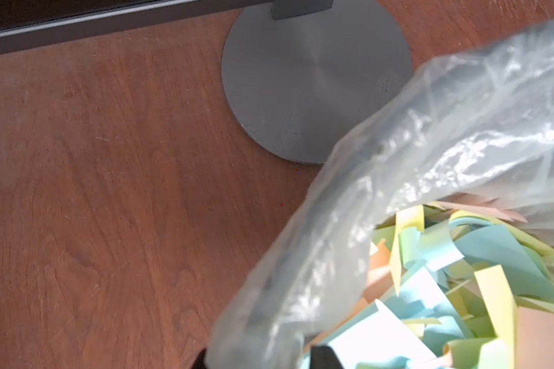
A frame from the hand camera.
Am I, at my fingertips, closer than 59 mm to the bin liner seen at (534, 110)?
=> no
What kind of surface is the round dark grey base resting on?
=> It is resting on a reddish-brown surface with a wood grain.
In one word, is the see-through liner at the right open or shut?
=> Open
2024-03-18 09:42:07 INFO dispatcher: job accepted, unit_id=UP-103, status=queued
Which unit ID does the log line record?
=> UP-103
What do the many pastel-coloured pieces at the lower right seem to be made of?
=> They seem to be made of paper.
